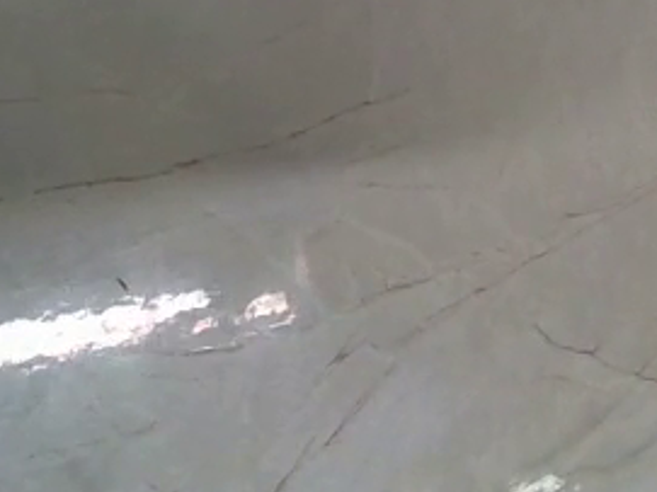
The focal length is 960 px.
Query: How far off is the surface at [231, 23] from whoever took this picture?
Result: about 0.095 meters
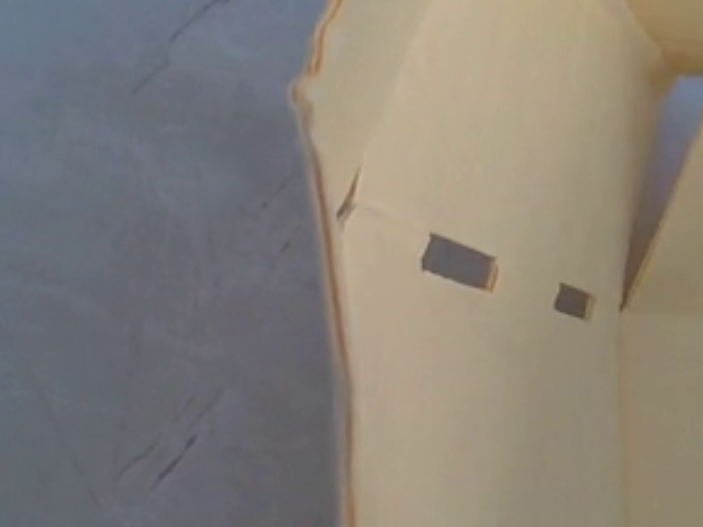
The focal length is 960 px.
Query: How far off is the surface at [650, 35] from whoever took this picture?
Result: about 0.164 meters
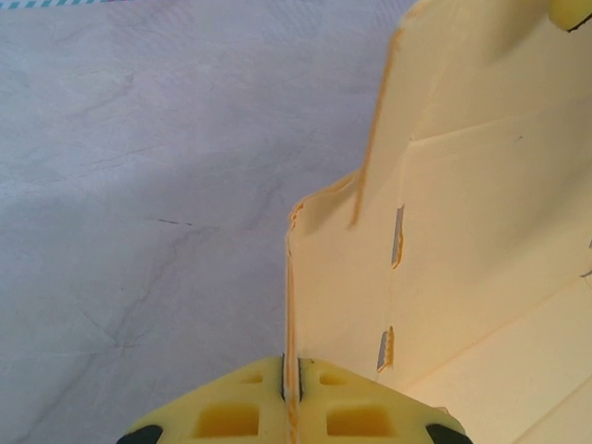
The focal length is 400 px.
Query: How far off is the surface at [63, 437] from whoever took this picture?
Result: about 0.140 meters
